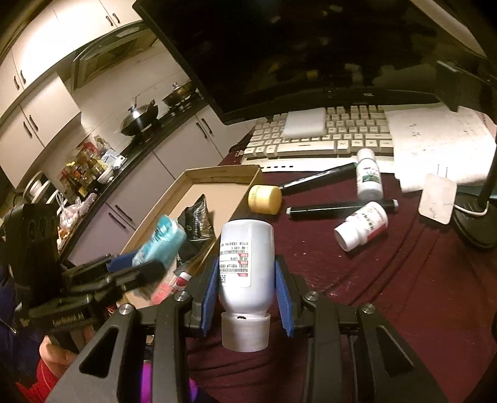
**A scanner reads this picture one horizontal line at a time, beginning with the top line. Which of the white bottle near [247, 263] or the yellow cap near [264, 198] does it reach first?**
the yellow cap

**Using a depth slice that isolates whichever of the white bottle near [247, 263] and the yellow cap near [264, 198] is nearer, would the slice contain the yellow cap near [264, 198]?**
no

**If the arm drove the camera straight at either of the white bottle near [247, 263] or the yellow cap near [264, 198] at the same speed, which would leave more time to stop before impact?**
the yellow cap

